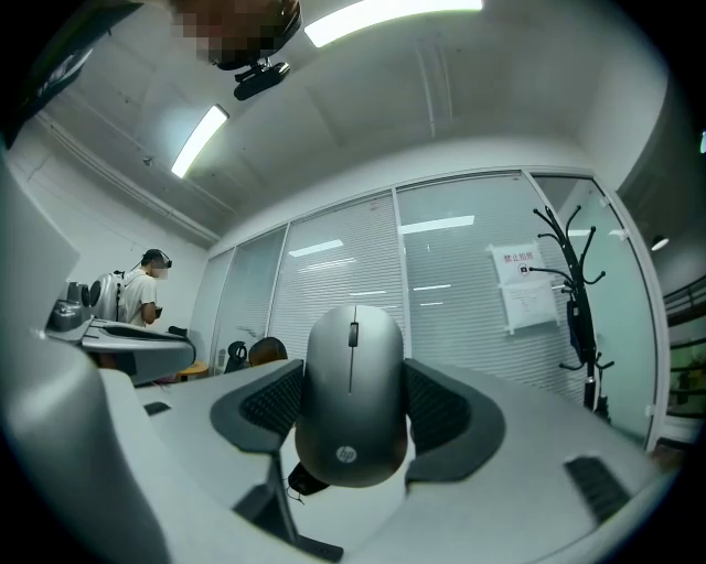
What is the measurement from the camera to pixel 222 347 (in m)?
1.49

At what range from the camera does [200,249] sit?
2.36 metres

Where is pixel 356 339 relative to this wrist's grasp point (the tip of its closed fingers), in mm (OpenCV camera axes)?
(10, -19, -16)

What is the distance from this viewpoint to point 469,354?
65.4 cm

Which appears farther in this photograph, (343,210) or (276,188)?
(276,188)

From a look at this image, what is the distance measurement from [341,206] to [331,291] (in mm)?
722

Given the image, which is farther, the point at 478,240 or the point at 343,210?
the point at 343,210

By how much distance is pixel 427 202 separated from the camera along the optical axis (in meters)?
0.99

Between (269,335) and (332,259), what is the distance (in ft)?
2.56

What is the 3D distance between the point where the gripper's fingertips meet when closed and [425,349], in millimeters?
798

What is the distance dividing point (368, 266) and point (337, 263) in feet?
0.78

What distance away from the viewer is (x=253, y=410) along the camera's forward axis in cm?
4.7

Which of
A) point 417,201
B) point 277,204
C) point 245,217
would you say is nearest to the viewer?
point 417,201

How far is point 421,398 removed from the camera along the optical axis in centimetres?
6.9

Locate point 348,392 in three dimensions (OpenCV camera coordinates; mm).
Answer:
(-2, 58, 75)

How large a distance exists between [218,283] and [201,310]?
61.6 cm

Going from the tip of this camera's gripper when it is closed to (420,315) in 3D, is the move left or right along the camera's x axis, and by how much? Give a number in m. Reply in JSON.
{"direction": "right", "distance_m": 0.364}

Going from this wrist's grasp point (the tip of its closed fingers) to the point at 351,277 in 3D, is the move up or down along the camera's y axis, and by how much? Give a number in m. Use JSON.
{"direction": "up", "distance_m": 0.073}

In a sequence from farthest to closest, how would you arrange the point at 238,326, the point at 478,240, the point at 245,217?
the point at 245,217 → the point at 238,326 → the point at 478,240

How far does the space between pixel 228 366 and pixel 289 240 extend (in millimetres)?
1232

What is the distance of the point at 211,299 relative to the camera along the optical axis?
1863 millimetres

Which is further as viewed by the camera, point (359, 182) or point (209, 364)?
point (209, 364)

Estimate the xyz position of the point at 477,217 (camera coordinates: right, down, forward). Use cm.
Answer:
(75.0, -37.6, 82.0)

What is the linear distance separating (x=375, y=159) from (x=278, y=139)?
1.30 m

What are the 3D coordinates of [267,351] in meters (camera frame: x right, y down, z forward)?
(-0.461, 0.394, 0.811)

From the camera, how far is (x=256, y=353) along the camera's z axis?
2.636ft

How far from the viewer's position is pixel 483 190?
0.84 m
